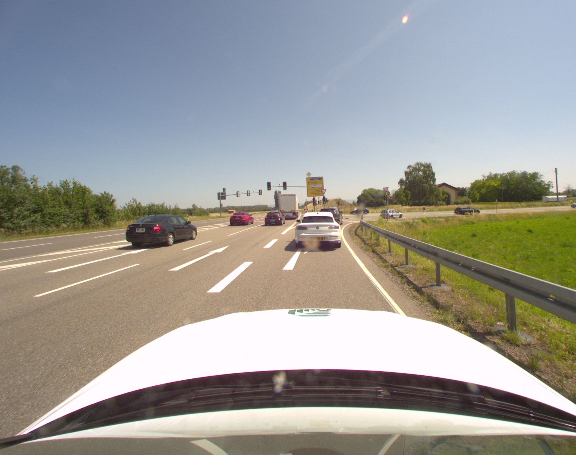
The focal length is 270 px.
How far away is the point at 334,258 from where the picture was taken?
821 cm

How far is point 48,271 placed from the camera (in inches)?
309

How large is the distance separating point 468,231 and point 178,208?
4356 centimetres

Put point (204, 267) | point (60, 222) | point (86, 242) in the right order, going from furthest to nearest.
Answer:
point (60, 222) > point (86, 242) > point (204, 267)

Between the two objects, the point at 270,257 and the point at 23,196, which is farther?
the point at 23,196

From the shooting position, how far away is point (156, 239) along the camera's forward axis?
37.9 feet

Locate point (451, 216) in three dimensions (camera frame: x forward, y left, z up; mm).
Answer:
(42117, -27195, 1736)

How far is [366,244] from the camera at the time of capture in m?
11.1

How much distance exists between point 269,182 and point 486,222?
31908 mm

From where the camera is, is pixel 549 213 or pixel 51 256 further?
pixel 549 213

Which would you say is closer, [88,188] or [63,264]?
[63,264]

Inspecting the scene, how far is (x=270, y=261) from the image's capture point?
7992mm

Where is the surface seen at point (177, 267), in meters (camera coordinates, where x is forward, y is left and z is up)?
(7.69, 3.02, -1.08)

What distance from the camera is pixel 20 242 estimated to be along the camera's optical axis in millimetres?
17107

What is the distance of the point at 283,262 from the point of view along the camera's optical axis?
25.3 ft

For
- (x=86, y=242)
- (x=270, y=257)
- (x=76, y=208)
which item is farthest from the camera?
(x=76, y=208)

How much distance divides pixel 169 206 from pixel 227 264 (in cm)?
4406

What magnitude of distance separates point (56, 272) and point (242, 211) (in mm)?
21152

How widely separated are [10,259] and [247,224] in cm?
1902

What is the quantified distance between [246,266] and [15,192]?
2355 cm

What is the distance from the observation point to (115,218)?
3070cm

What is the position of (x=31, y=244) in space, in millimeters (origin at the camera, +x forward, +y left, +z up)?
(15347, 13665, -841)

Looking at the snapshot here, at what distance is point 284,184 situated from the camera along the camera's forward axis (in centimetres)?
4165
